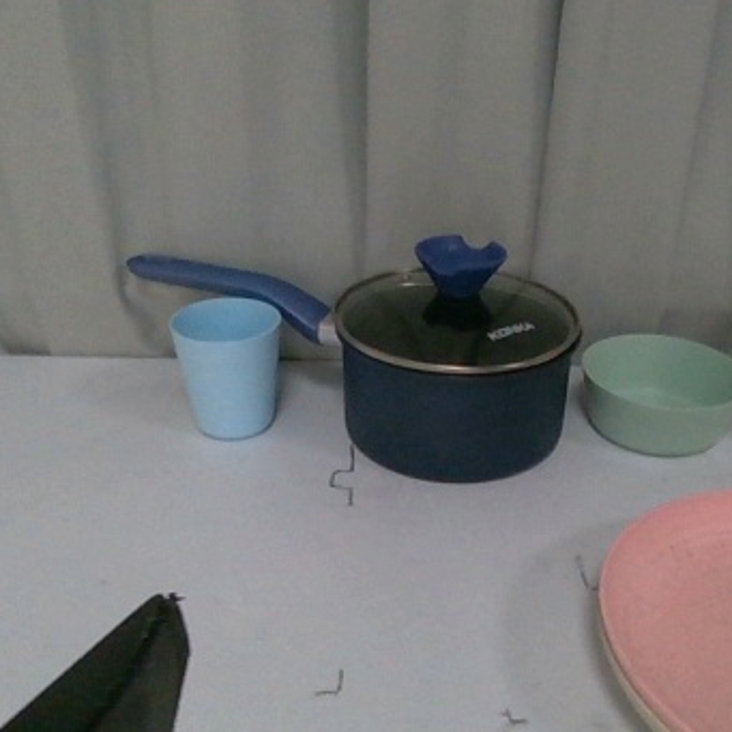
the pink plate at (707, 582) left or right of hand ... right
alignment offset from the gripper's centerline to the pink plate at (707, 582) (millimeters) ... right by 169, then down by 251
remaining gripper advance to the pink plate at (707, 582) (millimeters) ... 296
